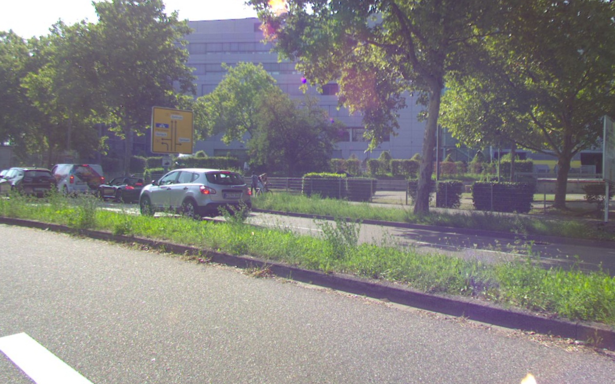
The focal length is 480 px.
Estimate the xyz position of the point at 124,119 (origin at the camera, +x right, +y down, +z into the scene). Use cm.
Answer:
(-1239, -485, 3431)

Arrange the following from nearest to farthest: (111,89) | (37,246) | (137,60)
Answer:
(37,246), (137,60), (111,89)

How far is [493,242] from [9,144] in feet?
185

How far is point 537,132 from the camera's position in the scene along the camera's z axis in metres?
27.2

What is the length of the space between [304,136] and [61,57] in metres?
18.4

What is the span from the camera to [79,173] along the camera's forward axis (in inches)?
1124

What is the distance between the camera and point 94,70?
32.3 metres

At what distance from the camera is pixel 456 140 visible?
24303 mm

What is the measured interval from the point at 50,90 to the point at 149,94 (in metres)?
6.99

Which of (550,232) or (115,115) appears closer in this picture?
(550,232)

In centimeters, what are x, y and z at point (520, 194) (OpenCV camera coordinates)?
(980, 11, 2145)

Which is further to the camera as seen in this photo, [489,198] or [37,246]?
[489,198]

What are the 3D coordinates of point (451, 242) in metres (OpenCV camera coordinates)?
(3.41, 1.15, 11.26)

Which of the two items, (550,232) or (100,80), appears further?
(100,80)

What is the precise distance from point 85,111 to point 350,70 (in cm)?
1878

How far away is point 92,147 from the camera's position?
1765 inches

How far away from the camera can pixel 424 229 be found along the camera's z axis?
1422 centimetres

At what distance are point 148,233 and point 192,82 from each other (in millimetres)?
25245

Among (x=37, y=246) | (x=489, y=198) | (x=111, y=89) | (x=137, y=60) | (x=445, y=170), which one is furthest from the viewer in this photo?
(x=445, y=170)

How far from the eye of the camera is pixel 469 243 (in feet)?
36.4

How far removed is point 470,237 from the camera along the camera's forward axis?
41.4 ft

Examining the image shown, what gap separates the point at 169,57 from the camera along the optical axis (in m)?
35.3

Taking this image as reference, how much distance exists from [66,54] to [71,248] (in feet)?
91.7
